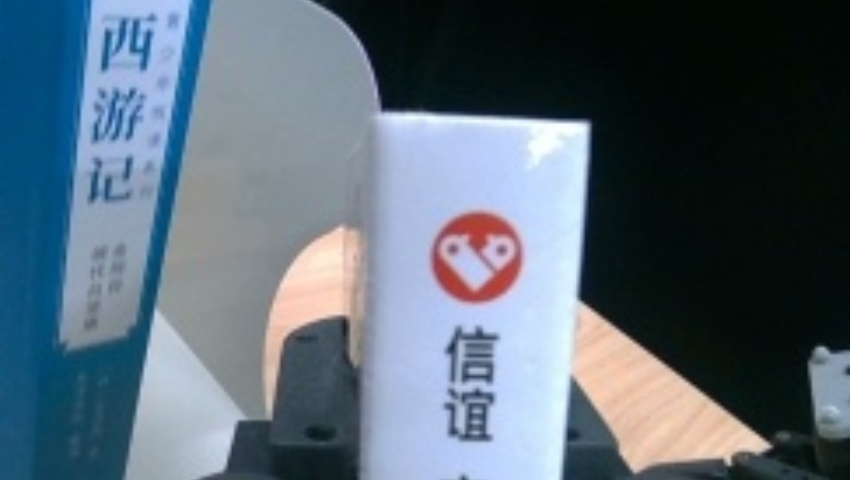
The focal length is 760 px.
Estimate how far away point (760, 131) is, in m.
0.955
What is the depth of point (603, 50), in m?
1.129
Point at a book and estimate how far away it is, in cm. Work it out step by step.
Pixel: (470, 225)
Edge pixels: (362, 433), (564, 443)
Apparent size = sqrt((564 - 362)**2 + (443 - 433)**2) = 202 px
Physical size ~ 1.9 cm
Distance = focal length * physical size / apparent size = 760 * 1.9 / 202 = 7.1 cm
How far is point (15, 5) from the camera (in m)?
0.132
